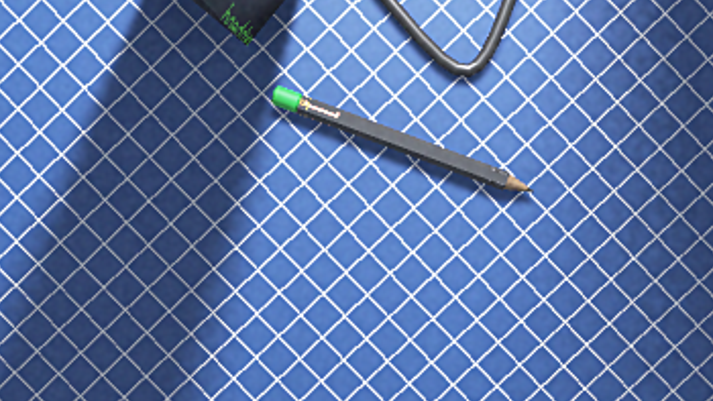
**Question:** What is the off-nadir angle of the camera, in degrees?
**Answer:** 3

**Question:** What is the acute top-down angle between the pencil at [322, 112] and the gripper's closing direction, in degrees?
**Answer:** 19

